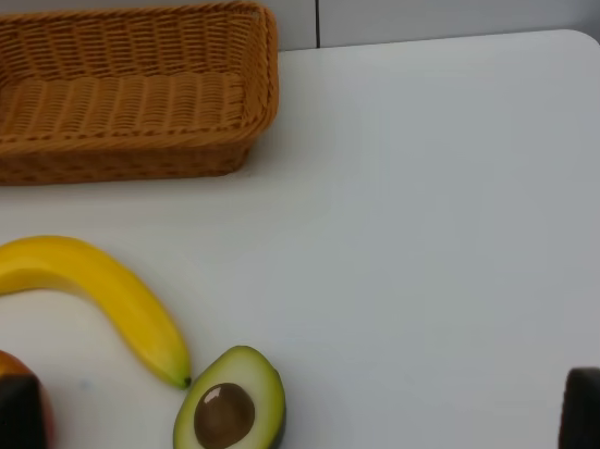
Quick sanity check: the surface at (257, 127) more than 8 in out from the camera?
yes
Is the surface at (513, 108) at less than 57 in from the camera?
yes
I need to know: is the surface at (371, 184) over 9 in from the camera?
yes
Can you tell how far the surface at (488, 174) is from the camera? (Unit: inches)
21.2 in
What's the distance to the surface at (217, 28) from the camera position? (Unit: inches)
24.1 in
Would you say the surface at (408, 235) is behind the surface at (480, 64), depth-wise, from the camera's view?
no
